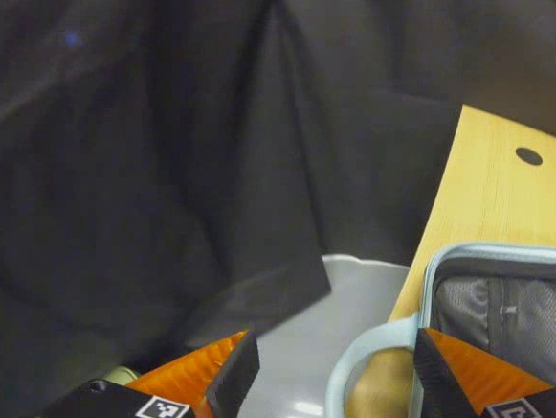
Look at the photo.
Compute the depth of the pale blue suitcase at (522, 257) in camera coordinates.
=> Looks like 20.3 cm.
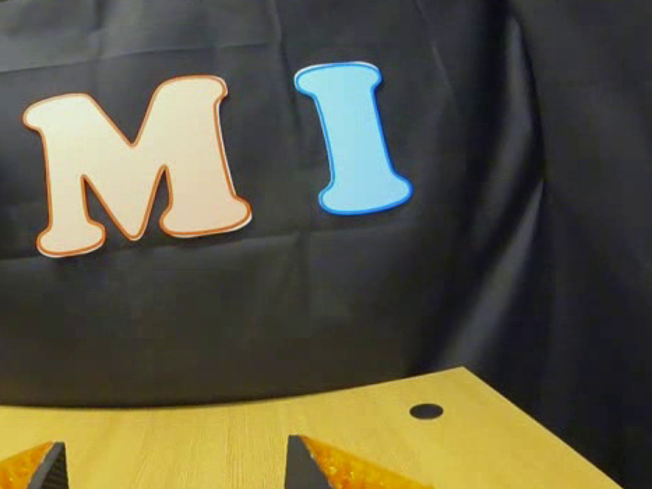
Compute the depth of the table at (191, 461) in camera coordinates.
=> Looks like 55.7 cm.
